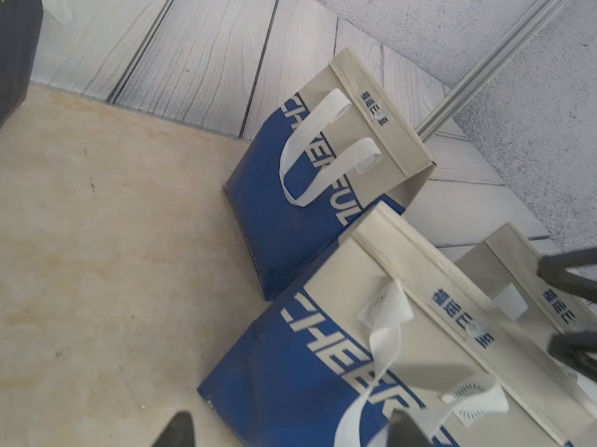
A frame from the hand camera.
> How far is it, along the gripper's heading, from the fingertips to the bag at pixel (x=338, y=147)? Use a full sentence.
In the gripper's forward direction, the gap from the tips to the bag at pixel (x=338, y=147) measures 35.3 cm.
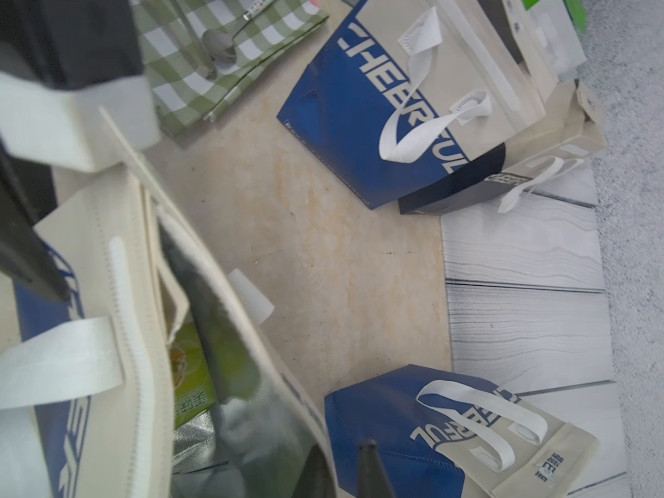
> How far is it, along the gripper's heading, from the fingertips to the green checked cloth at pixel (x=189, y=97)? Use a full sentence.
In the gripper's forward direction, the gap from the tips to the green checked cloth at pixel (x=189, y=97) measures 31.6 cm.
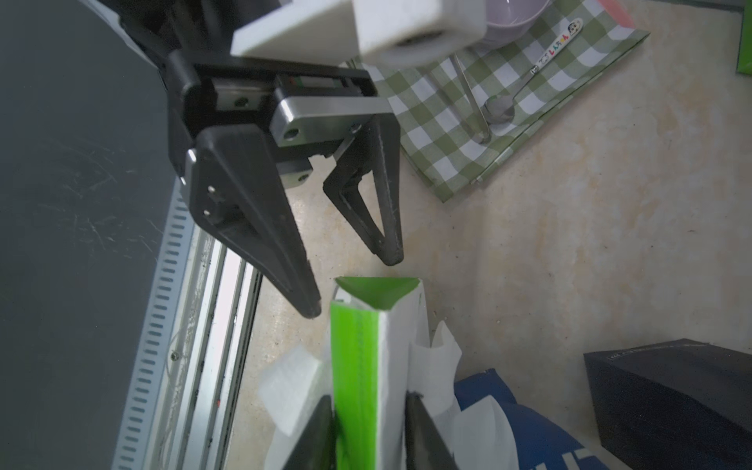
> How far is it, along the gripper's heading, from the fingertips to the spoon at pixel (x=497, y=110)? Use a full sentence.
In the gripper's forward direction, the gap from the tips to the spoon at pixel (x=497, y=110) measures 29.6 cm.
